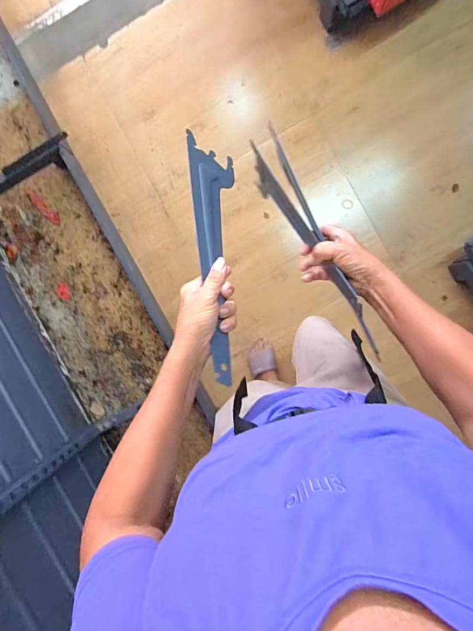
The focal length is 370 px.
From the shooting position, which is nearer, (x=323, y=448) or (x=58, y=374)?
(x=323, y=448)

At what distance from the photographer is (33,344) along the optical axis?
1.151m

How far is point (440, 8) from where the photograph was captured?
111.3 centimetres

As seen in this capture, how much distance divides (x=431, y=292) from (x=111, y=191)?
110.6cm

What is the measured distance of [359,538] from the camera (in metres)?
0.221

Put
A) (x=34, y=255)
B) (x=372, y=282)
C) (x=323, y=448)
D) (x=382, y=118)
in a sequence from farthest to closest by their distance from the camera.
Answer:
(x=34, y=255) → (x=382, y=118) → (x=372, y=282) → (x=323, y=448)

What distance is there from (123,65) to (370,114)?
0.825 meters

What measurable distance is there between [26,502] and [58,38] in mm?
1397

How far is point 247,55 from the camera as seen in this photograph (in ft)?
3.870

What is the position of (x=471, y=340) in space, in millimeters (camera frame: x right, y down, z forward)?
(242, 25, 382)

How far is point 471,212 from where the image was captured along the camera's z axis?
3.664 ft

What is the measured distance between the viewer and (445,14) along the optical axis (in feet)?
3.653

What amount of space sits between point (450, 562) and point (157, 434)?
0.879 ft

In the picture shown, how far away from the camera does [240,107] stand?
1209 millimetres

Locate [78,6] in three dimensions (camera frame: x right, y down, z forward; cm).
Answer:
(-51.9, -101.4, 121.6)

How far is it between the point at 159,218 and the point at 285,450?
1095mm

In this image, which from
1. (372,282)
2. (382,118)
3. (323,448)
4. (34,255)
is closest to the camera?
(323,448)

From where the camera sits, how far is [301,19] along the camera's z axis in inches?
45.42

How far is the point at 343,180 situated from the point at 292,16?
1.701ft

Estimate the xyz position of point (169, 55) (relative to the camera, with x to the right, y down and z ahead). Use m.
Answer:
(-0.218, -0.845, 1.208)

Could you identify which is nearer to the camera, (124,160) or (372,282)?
(372,282)

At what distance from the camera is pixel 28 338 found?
1.137m

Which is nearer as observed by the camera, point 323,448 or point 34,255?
point 323,448
